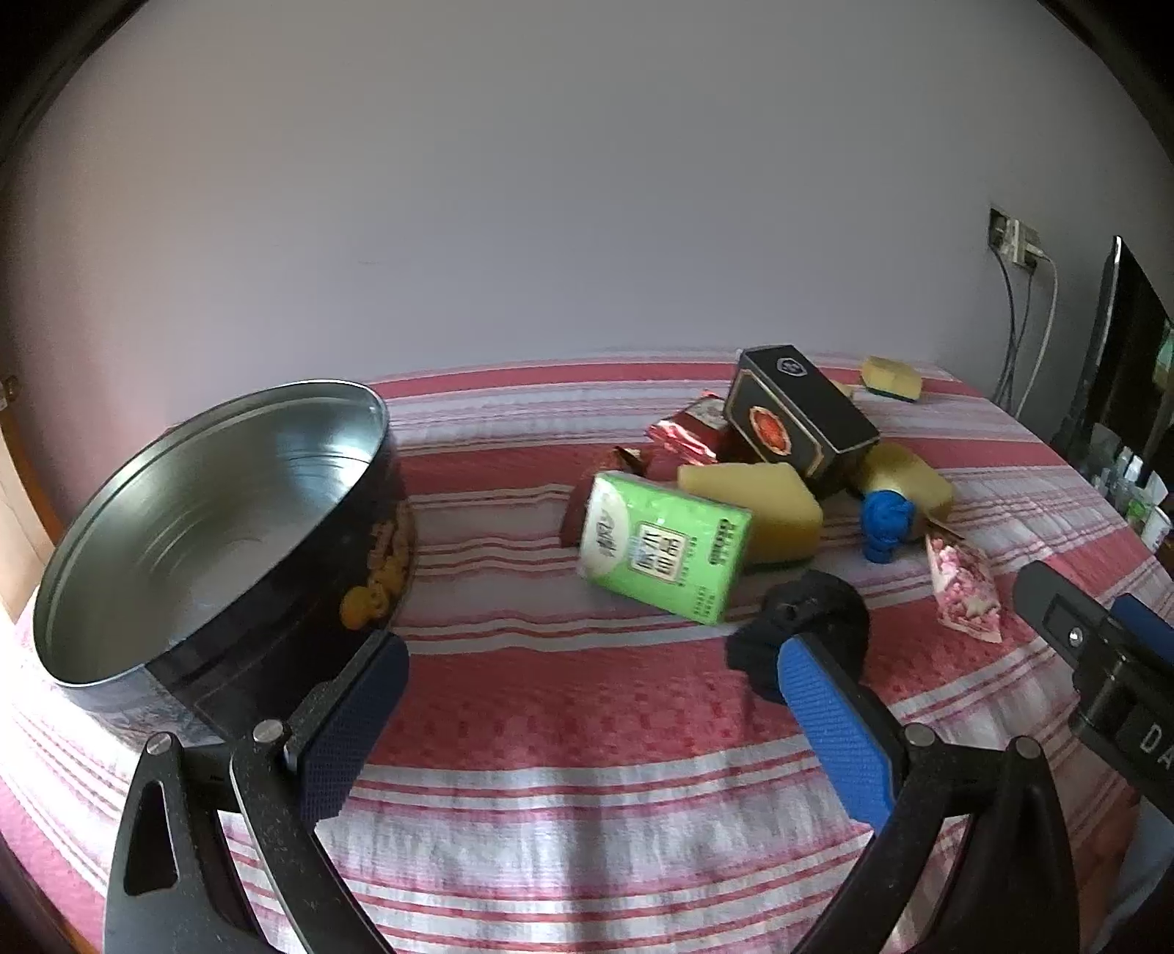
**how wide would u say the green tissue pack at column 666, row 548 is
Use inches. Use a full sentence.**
Edge to edge, the green tissue pack at column 666, row 548 spans 2.8 in.

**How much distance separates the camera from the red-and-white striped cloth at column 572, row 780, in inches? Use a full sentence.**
The red-and-white striped cloth at column 572, row 780 lies at roughly 5.5 in from the camera.

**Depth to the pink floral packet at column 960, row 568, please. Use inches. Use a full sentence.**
Looking through the camera, the pink floral packet at column 960, row 568 is about 7.2 in away.

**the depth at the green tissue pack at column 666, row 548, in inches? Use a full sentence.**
The green tissue pack at column 666, row 548 is at a depth of 7.4 in.

